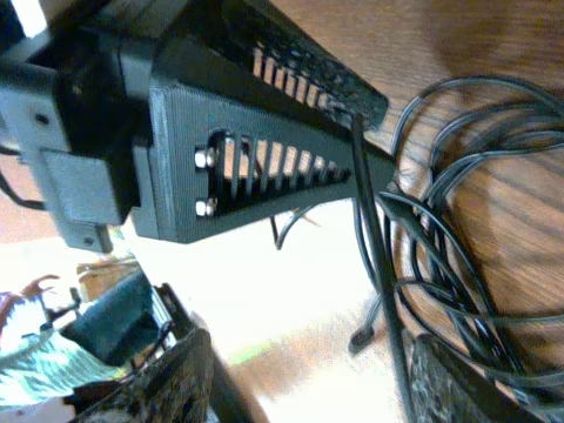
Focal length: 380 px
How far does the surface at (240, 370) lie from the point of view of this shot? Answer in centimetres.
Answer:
roughly 40.4 centimetres
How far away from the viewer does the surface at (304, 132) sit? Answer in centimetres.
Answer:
roughly 11.2 centimetres
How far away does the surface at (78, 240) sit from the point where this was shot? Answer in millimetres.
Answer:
roughly 120 millimetres
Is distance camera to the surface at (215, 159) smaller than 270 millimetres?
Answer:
yep
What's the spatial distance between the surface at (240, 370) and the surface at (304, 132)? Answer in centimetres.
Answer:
roughly 35.2 centimetres
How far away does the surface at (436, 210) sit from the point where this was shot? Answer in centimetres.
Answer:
roughly 16.4 centimetres
